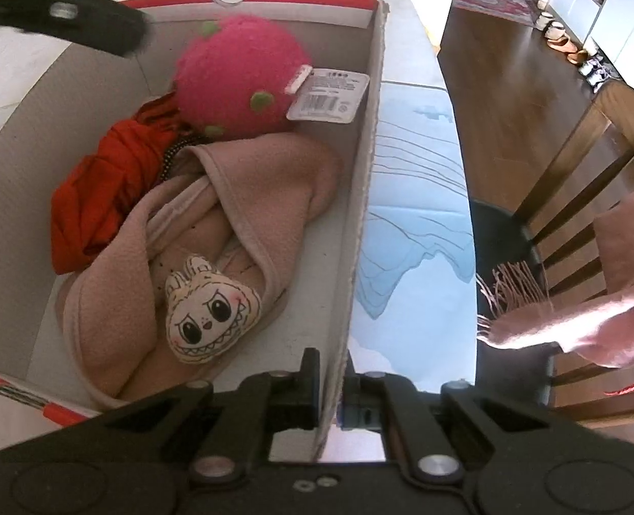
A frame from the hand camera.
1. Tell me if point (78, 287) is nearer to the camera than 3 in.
no
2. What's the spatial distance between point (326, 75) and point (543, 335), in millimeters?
444 mm
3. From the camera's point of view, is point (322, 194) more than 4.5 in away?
yes
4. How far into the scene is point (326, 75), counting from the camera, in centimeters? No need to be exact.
23 cm
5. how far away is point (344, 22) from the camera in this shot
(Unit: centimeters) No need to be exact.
23 cm
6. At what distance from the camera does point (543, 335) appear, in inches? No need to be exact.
18 in
